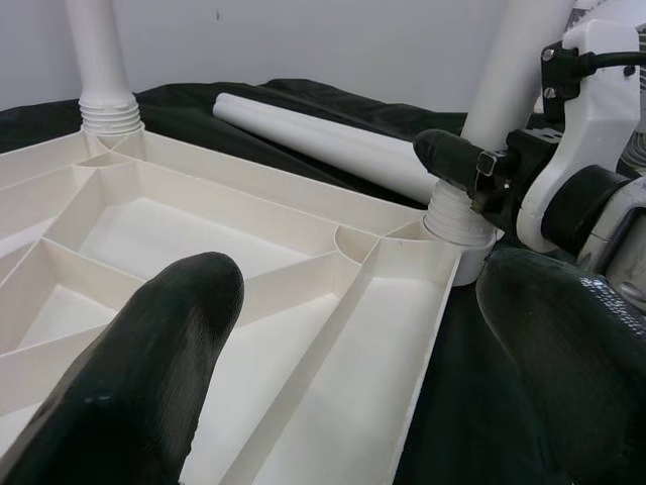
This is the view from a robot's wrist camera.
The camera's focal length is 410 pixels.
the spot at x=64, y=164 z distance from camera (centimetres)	36.9
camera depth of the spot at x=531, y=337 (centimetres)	8.1
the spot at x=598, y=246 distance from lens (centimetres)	18.8
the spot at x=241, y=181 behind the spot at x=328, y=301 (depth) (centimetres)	8.1
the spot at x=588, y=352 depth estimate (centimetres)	6.7
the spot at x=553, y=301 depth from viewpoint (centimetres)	7.6
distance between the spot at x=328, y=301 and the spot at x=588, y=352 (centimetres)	23.2
